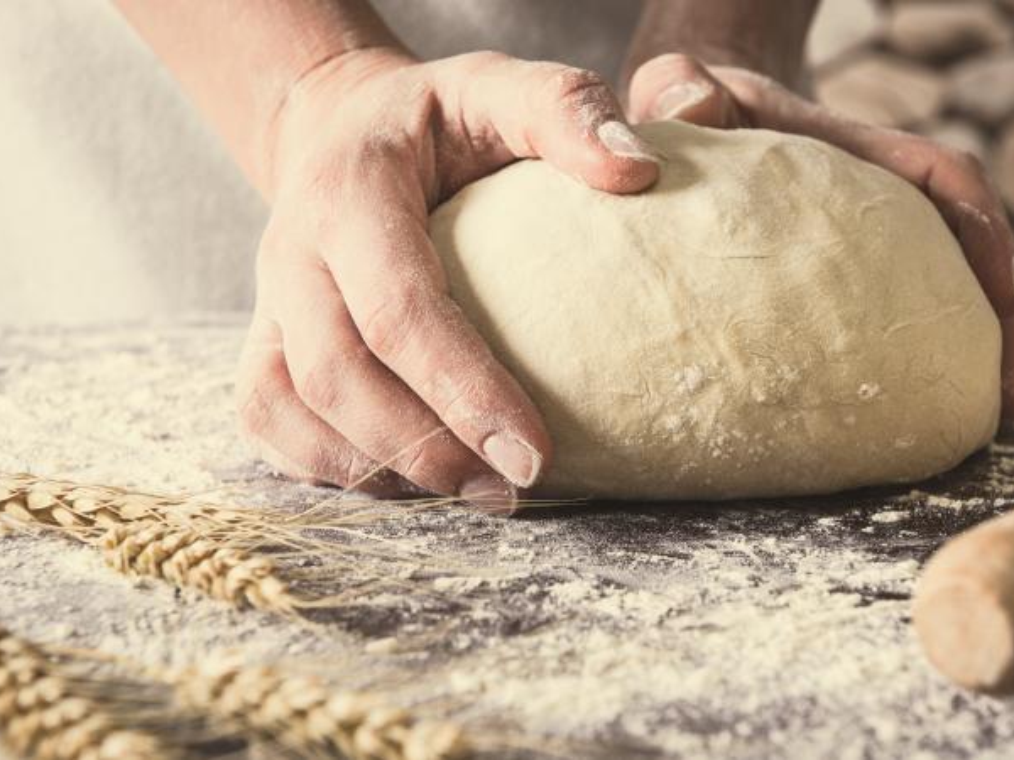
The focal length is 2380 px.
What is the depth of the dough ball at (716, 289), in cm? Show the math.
Endpoints: (455, 300), (989, 300)
Actual size: about 13.4 cm
Apparent size = 989 - 455 = 534 px
Depth = focal length * actual size / apparent size = 2380 * 13.4 / 534 = 59.7 cm
